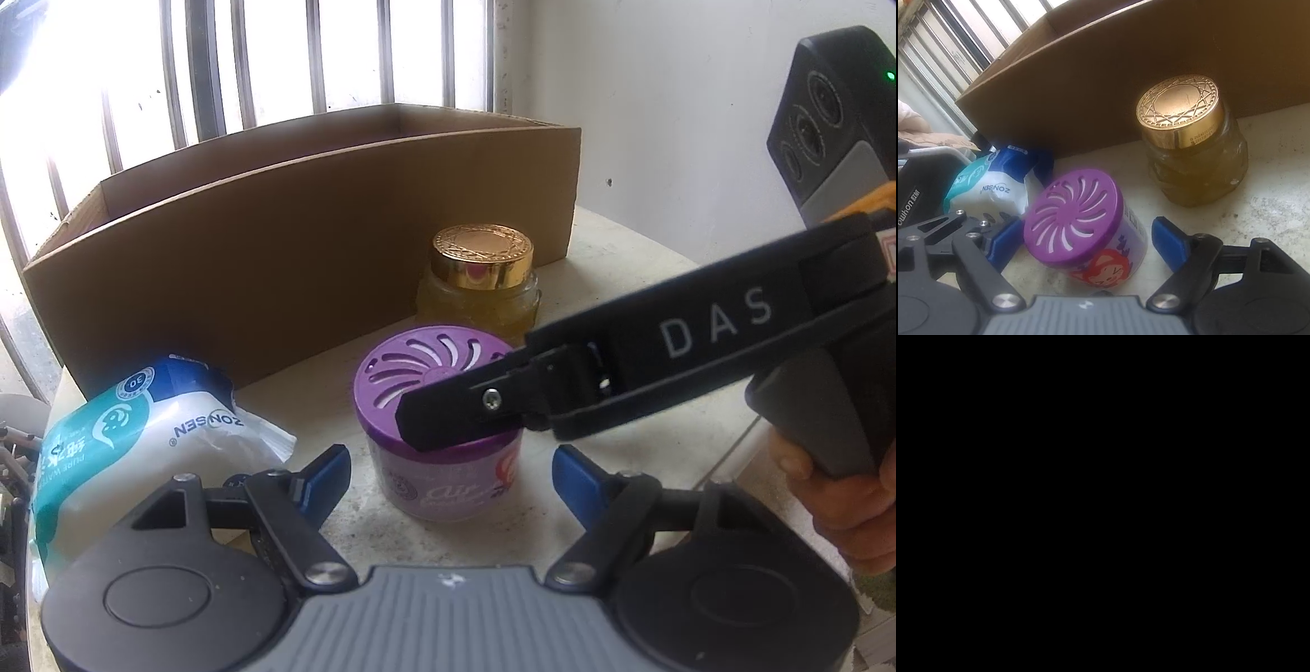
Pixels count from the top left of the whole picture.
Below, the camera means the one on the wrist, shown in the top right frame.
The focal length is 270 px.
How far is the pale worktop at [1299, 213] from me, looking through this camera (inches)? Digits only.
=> 5.6
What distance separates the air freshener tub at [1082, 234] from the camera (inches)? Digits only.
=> 5.2
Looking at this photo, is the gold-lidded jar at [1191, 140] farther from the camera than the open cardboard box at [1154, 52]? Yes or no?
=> No.
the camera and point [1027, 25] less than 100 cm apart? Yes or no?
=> Yes.
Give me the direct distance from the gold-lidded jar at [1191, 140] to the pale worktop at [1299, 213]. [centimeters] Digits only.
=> 9.2
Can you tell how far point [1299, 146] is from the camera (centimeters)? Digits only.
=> 17.1
